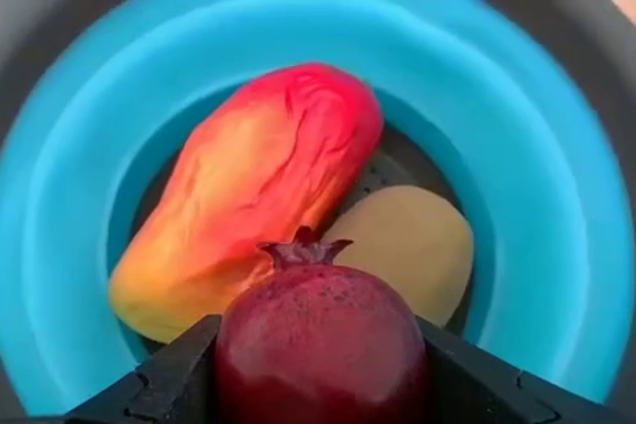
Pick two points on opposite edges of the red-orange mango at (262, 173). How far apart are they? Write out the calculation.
True size ≈ 11.6 cm
Endpoints: (113, 308), (364, 83)
Size in pixels = sqrt((364 - 113)^2 + (308 - 83)^2) = 337 px
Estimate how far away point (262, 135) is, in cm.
14.0
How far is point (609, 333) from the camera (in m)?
0.12
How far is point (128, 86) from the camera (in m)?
0.16
